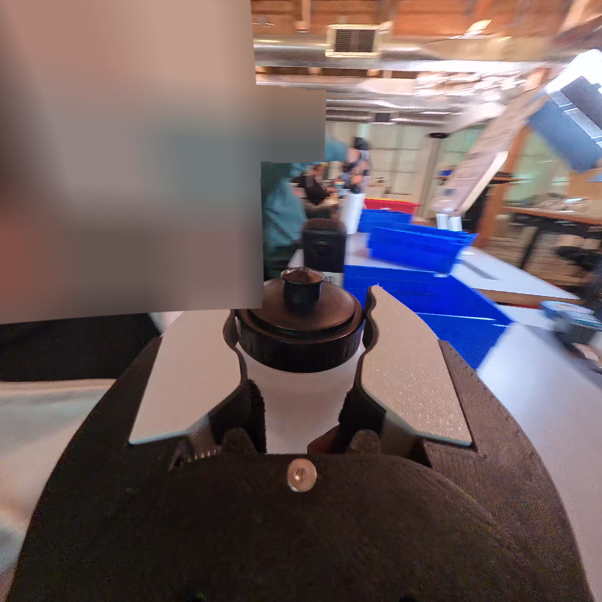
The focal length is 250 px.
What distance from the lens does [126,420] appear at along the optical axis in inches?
2.48

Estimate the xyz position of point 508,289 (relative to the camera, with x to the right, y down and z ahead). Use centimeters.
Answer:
(55.4, -3.1, 67.6)

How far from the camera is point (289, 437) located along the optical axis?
29.1 cm

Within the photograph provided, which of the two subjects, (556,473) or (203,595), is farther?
(556,473)

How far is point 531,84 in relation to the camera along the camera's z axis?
395.1cm

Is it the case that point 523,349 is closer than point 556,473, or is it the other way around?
point 556,473

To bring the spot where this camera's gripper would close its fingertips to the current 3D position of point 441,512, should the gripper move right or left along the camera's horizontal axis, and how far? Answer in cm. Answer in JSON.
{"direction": "right", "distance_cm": 2.7}

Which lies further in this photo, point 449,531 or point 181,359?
point 181,359

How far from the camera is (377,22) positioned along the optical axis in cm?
383.0

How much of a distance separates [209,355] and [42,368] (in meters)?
0.176

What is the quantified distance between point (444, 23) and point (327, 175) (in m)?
4.166

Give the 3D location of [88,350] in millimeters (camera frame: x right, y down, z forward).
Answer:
(-171, 39, 203)

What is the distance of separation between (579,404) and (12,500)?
24.05 inches

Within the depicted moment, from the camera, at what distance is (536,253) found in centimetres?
352.2

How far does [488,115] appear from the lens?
194.16 inches

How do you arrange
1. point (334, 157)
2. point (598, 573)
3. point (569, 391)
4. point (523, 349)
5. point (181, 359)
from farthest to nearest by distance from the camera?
point (334, 157) > point (523, 349) > point (569, 391) > point (598, 573) > point (181, 359)

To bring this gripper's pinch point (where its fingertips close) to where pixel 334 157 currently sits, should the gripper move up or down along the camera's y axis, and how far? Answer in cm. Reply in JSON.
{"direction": "up", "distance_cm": 52.0}

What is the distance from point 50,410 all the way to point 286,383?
24.9 centimetres

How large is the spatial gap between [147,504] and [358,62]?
514.0 centimetres

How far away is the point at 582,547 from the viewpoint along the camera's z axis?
0.710 ft

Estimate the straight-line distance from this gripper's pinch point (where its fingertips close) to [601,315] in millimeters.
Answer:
699

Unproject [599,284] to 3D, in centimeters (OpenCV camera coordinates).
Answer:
(83.1, -4.6, 70.2)

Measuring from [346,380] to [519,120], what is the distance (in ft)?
3.474

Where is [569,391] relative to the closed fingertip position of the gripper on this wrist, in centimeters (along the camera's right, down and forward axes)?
(41.5, 14.8, 24.4)

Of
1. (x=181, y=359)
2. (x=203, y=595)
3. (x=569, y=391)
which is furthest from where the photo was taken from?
(x=569, y=391)

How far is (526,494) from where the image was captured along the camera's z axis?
0.051m

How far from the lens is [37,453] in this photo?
155 mm
